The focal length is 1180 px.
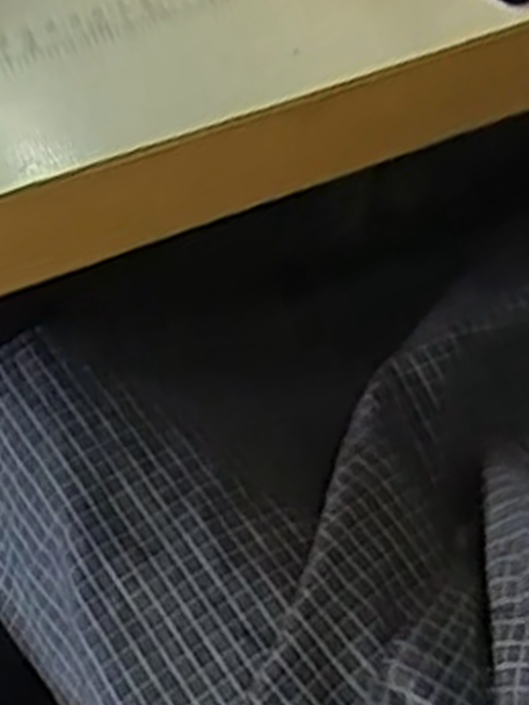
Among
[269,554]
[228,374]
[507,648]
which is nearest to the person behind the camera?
[507,648]

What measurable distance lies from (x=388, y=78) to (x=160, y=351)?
208 millimetres

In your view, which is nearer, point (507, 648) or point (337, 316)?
point (507, 648)

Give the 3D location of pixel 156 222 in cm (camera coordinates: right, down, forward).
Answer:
(-4.0, -4.8, 44.1)

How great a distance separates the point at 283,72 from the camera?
1.462 ft

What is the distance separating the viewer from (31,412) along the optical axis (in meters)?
0.499

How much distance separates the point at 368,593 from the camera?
44.6 cm

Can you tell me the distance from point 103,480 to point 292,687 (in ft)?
0.382

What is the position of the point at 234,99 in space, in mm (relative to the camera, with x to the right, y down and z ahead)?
(-11, -91, 435)

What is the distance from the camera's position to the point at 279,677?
16.57 inches

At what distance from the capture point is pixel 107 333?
0.603 m

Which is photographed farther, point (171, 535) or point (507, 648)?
point (171, 535)

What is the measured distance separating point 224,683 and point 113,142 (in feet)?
0.659

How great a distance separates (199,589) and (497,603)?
4.30 inches

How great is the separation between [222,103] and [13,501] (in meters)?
0.188

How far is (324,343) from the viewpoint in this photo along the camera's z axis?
24.79 inches

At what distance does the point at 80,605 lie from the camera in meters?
0.455

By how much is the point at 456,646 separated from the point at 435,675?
0.017 meters

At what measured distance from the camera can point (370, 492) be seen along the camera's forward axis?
18.78 inches

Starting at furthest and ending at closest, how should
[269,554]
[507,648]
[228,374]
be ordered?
[228,374], [269,554], [507,648]

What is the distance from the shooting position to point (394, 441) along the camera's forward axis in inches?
20.04

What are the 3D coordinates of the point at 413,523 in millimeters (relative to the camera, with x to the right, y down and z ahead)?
(59, 69, 480)
